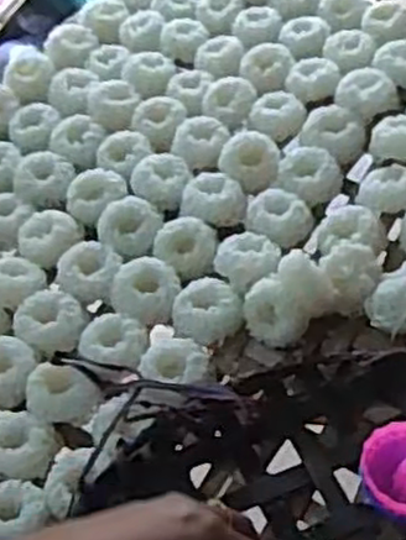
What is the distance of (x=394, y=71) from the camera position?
0.777m

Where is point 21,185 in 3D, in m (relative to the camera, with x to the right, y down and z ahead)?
(-0.151, -0.069, 0.776)

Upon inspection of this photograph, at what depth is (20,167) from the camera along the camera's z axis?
78.2cm

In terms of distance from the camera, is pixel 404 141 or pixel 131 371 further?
pixel 404 141

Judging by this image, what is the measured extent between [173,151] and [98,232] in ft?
0.334

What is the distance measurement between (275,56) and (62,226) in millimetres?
251

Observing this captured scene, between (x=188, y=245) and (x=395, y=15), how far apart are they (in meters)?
0.315

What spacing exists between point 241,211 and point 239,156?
5.1 centimetres

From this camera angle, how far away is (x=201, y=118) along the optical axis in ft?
2.576

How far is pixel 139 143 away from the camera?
0.783 meters

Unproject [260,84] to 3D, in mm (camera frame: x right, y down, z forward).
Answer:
(52, -163, 810)

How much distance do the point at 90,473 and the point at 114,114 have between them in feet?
1.193

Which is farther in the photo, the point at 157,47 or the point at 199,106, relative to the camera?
the point at 157,47

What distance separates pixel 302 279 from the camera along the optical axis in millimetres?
628

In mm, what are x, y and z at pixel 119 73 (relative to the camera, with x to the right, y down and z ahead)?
(-75, -177, 849)

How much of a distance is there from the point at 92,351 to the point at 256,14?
407 mm

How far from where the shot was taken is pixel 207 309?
64.7 centimetres

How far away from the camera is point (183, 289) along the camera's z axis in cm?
66.7

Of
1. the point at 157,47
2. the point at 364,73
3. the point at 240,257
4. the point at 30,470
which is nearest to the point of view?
the point at 30,470

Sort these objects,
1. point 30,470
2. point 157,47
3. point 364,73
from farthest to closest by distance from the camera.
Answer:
point 157,47, point 364,73, point 30,470

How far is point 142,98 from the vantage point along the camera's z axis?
820 millimetres

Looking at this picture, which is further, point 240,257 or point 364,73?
point 364,73

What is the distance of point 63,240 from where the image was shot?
717mm
